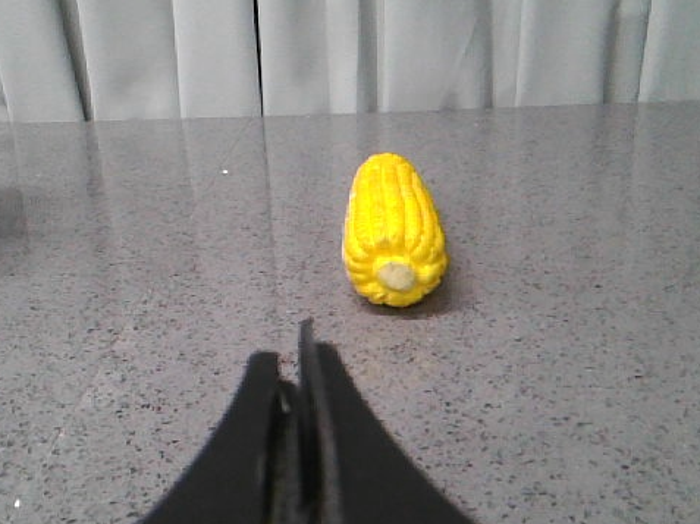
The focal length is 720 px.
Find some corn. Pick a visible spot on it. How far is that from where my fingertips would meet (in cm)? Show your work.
Where the fingertips would meet: pixel (300, 404), depth ≈ 11.7 cm
Corn: pixel (392, 231), depth ≈ 34.5 cm
Forward = object depth − fingertip depth = 34.5 − 11.7 = 22.8 cm
Right of the fingertips ≈ 5.0 cm
Down from the fingertips ≈ -2.0 cm
Straight-line distance = √(forward² + right² + down²) = √(22.8² + 5.0² + (-2.0)²) = 23.4 cm
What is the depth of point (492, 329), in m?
0.338
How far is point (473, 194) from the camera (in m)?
0.514
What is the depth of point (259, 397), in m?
0.095
